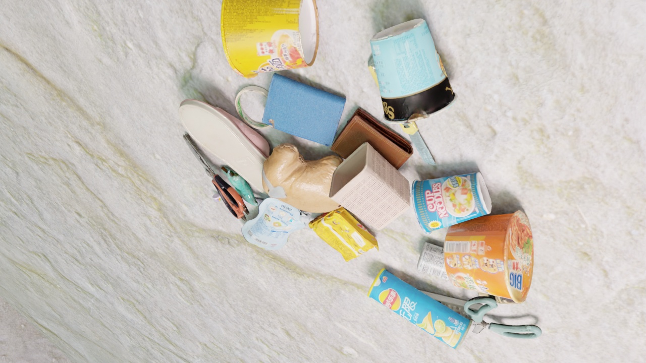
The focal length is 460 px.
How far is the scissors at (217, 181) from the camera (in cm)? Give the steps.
Edge pixels: (183, 135), (246, 218)
Real size across the view ~ 22.2 cm
Apparent size = sqrt((246 - 183)**2 + (218 - 135)**2) = 104 px
Distance from the camera = focal length * real size / apparent size = 460 * 22.2 / 104 = 98.2 cm
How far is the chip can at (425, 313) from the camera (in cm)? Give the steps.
Edge pixels: (374, 281), (465, 336)
Real size across the view ~ 22.4 cm
Apparent size = sqrt((465 - 374)**2 + (336 - 281)**2) = 106 px
Distance from the camera = focal length * real size / apparent size = 460 * 22.4 / 106 = 97.2 cm
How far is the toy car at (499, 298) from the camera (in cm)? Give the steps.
Edge pixels: (477, 293), (516, 302)
Real size across the view ~ 7.9 cm
Apparent size = sqrt((516 - 477)**2 + (302 - 293)**2) = 40 px
Distance from the camera = focal length * real size / apparent size = 460 * 7.9 / 40 = 90.8 cm
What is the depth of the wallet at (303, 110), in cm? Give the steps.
Edge pixels: (267, 97), (339, 123)
Real size across the view ~ 13.3 cm
Apparent size = sqrt((339 - 267)**2 + (123 - 97)**2) = 77 px
Distance from the camera = focal length * real size / apparent size = 460 * 13.3 / 77 = 79.5 cm
